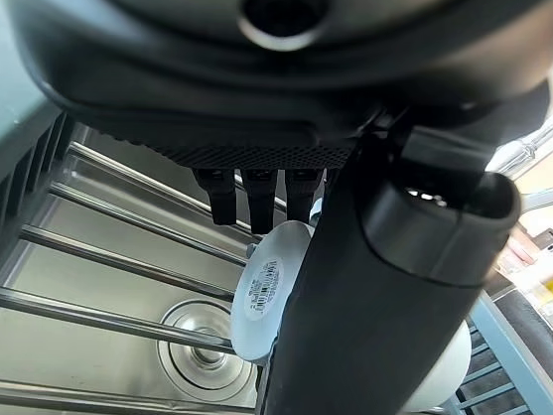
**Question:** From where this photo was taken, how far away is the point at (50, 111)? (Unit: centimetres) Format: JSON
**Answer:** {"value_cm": 15.3}

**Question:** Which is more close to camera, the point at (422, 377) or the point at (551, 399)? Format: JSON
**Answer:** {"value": "point at (422, 377)"}

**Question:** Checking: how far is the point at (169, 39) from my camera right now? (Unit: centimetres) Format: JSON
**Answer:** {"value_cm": 4.5}

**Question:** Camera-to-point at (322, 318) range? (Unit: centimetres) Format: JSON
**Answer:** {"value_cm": 6.3}

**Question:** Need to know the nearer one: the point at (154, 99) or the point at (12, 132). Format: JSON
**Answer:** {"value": "point at (154, 99)"}

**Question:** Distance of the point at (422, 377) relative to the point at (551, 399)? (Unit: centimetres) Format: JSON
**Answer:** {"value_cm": 22.8}

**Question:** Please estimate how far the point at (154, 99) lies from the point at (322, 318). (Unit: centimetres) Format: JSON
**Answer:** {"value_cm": 5.3}

